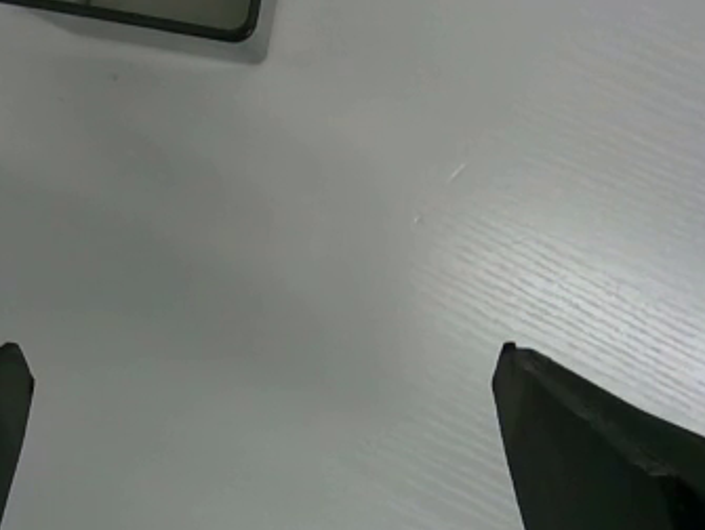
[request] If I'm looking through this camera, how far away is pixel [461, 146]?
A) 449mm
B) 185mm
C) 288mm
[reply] C)
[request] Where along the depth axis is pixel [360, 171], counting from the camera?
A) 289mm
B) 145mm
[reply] A)
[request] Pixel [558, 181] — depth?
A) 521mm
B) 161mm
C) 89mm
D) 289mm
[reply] D)
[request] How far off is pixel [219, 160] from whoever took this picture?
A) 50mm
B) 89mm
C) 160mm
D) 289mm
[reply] D)
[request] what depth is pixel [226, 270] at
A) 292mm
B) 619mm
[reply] A)
